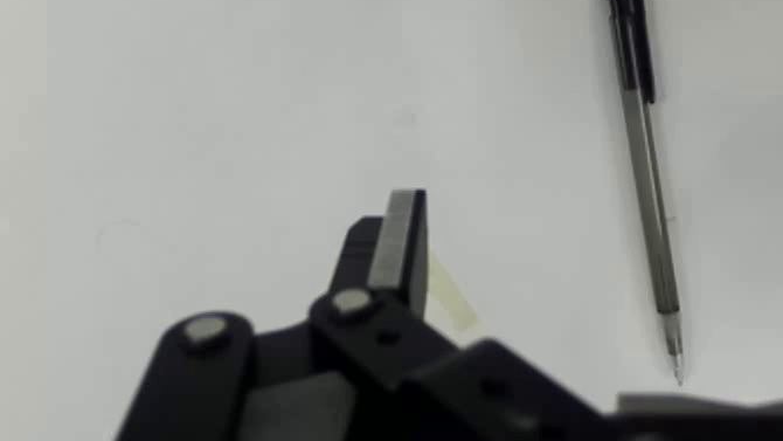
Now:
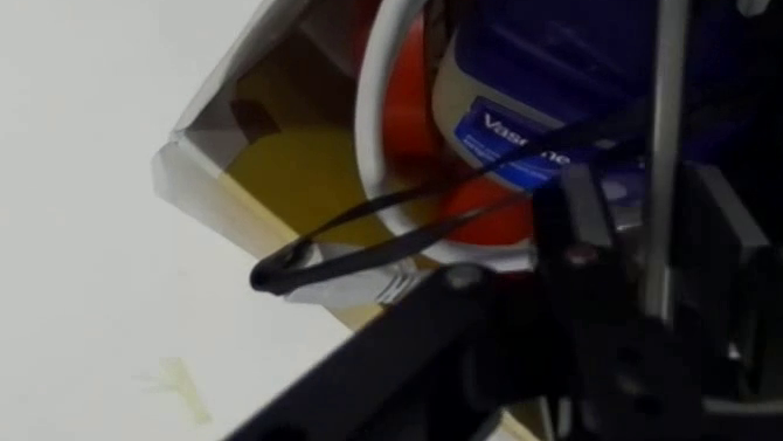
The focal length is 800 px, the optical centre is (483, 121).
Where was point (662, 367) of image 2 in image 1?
on the gripper
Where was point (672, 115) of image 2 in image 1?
out of view
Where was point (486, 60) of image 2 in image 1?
out of view
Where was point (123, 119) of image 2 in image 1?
out of view
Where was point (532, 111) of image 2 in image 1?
out of view
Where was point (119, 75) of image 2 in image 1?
out of view
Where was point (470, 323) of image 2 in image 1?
on the gripper
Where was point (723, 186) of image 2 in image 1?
out of view
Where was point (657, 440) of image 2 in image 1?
on the gripper
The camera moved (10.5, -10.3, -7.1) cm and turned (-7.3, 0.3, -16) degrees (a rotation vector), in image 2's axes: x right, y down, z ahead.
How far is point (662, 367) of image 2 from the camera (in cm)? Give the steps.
Same point in image 1: it moves with the camera, so can't triangulate
Depth by eye: about 9.3 cm
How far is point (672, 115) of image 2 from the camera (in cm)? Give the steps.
Same point in image 1: out of view, so can't triangulate
Depth by eye: about 15.7 cm
